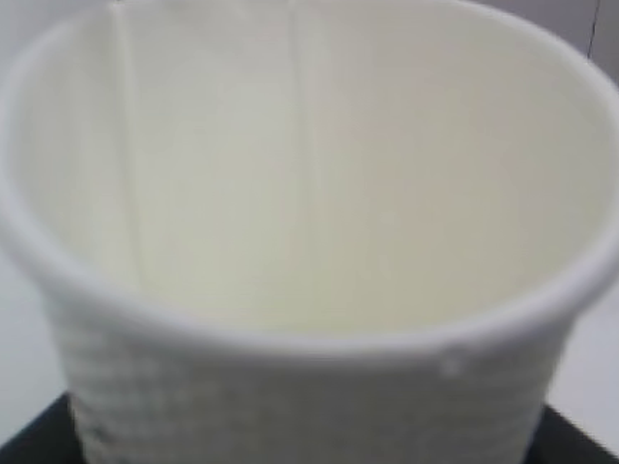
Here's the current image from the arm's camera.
Tell me how far into the scene the cup at <314, 450> sits, measured from the camera. Use centimetres. Digits only.

6.5

I want to know how far the spot at <241, 0> is from the camera. Use centimetres. Digits only.

11.5

How far does the camera sit from the spot at <366, 90> (centimetres)? Digits only.

12.2

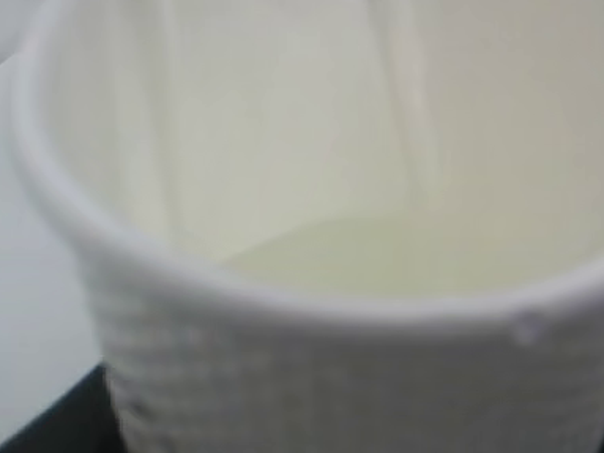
Tell me how far into the scene the spot at <7, 280> sits, measured from the camera. Use centimetres. Digits only.

40.6

I want to know how far the spot at <505, 104> is from the camera. Use centimetres. Digits only.

11.7

How far does the camera sit from the spot at <409, 97> (centimetres)? Digits only.

12.6

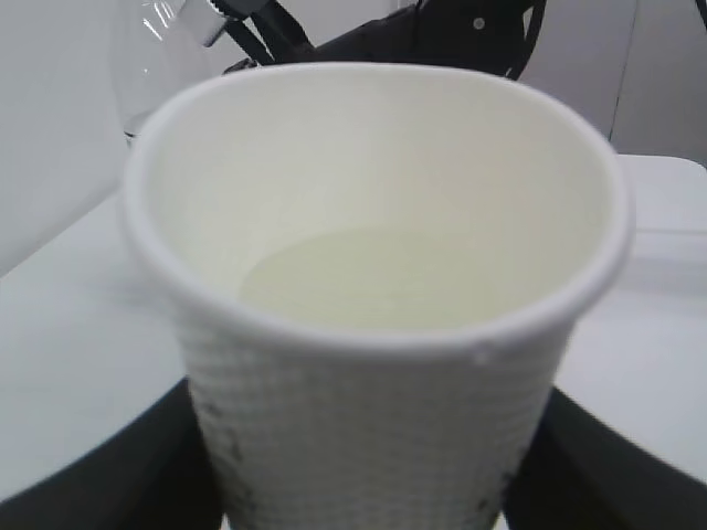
Tell me how far into the scene the spot at <291, 264> sits, measured from the camera. Use centimetres. Digits only.

13.7

I want to know how far the cup at <375, 421> is from the camera. Use centimetres. Digits only.

6.9

How far does the camera sit from the spot at <442, 124> (centimetres)? Digits only.

12.3

